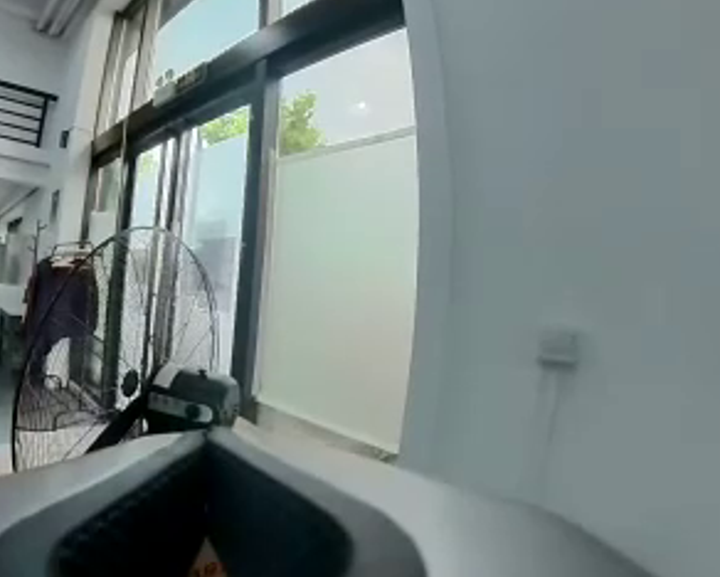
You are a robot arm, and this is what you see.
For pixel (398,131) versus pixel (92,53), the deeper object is pixel (92,53).
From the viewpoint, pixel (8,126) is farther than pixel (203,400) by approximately 2.0 m.
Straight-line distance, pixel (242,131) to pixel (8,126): 3.5 m.
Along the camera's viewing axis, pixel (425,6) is 1.0 m out.
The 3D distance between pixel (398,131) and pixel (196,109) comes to 1.4 m.
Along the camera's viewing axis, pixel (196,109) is 2.0 m out.
